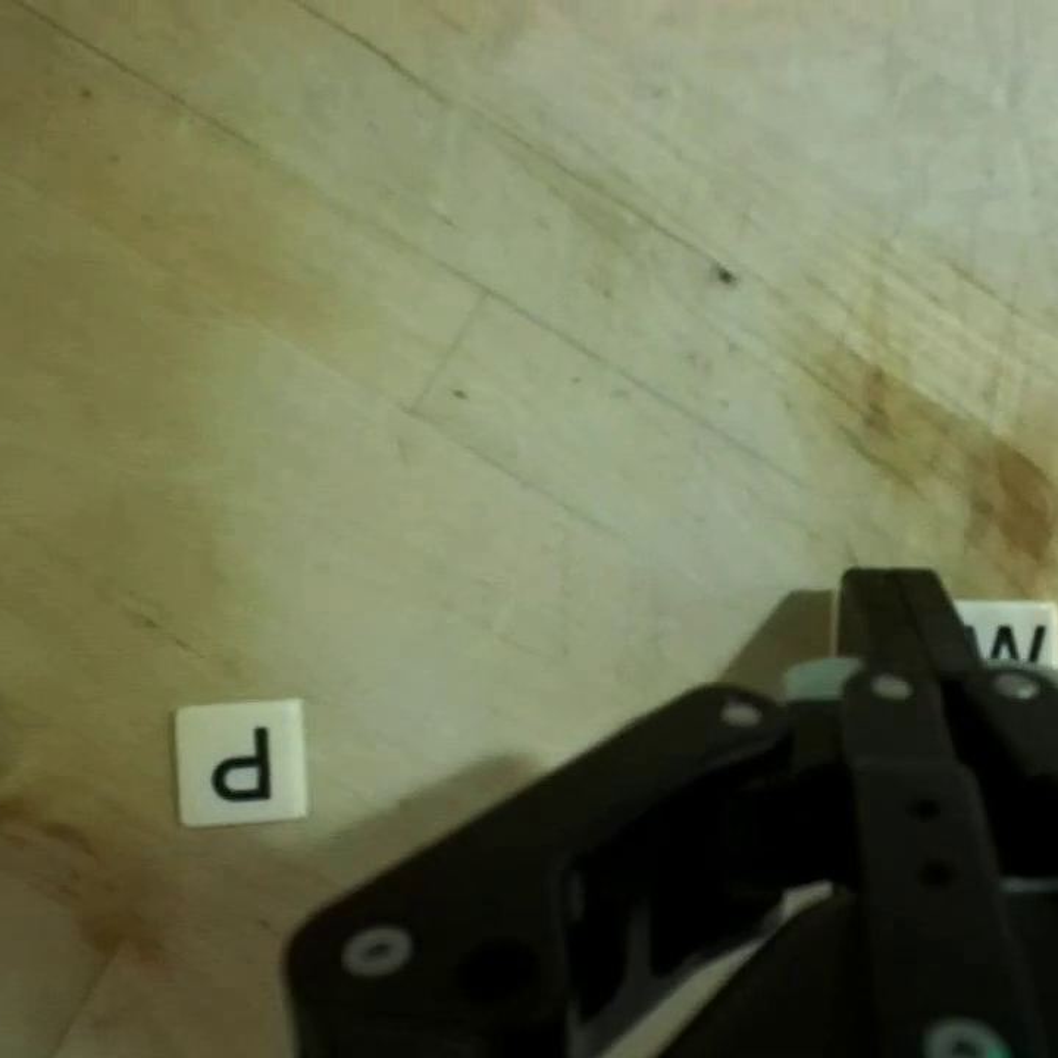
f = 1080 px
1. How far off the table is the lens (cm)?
~17.5cm
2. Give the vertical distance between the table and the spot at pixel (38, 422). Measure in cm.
~0.0cm
